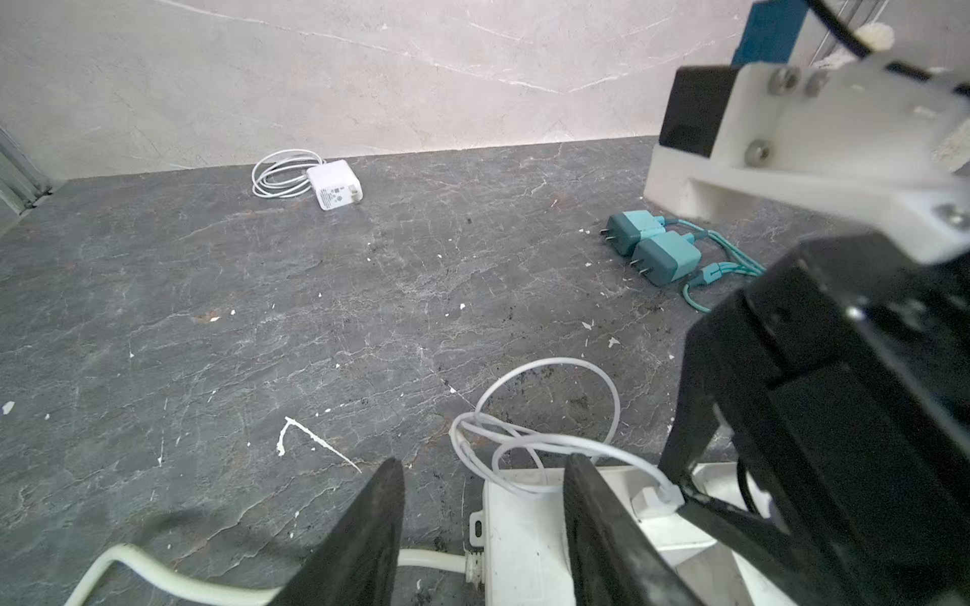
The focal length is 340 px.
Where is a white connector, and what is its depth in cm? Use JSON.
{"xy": [335, 184], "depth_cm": 39.3}
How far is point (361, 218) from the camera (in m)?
0.395
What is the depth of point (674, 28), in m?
0.491
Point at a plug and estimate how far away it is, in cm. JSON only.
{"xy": [631, 225], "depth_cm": 34.8}
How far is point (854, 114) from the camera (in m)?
0.086
